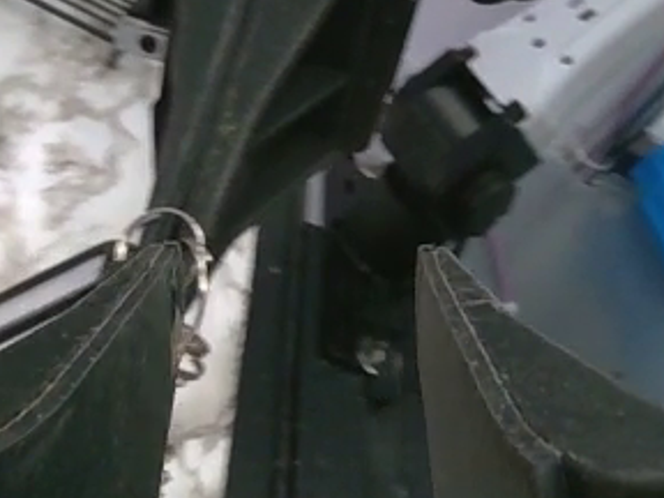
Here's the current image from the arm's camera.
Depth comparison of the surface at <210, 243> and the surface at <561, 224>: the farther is the surface at <561, 224>.
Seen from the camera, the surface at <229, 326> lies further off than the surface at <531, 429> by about 42 cm.
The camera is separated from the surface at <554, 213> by 79 cm.
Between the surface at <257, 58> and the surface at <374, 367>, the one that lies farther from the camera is the surface at <374, 367>.
